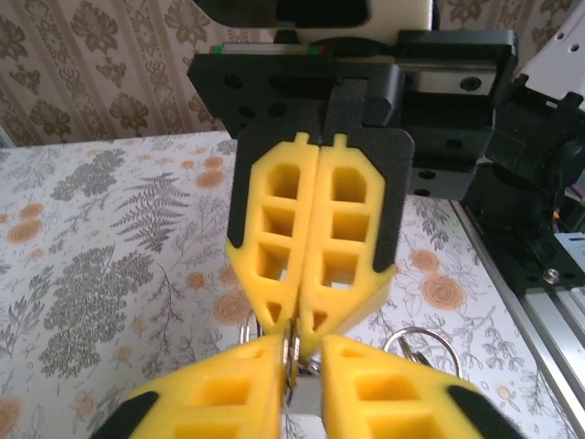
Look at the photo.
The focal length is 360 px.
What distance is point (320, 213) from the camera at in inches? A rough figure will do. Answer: 4 inches
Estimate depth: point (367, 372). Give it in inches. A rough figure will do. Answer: 3 inches
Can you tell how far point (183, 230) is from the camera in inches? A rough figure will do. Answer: 17 inches
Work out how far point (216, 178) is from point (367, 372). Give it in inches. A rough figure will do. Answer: 18 inches
